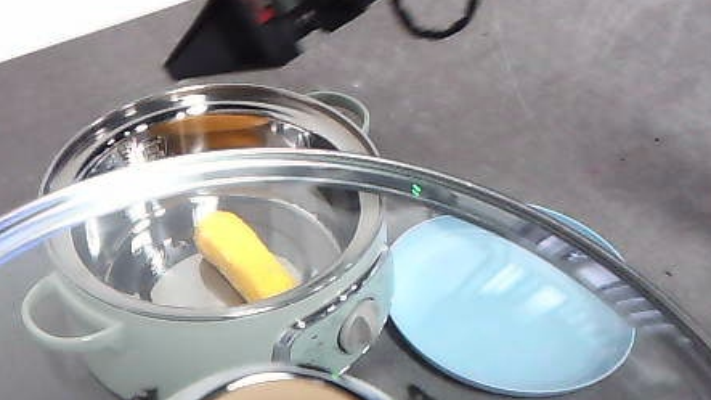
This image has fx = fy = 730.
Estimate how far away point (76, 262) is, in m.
0.47
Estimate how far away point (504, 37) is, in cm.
85.3
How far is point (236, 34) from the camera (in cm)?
44.5
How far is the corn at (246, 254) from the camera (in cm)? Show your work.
True span ≈ 3.7 cm
Opposite edges: (225, 276), (260, 241)
Apparent span = √((260 - 225)² + (276 - 241)²) = 49 px
Depth = focal length × true span / apparent span = 730 × 3.7 / 49 = 55.1 cm
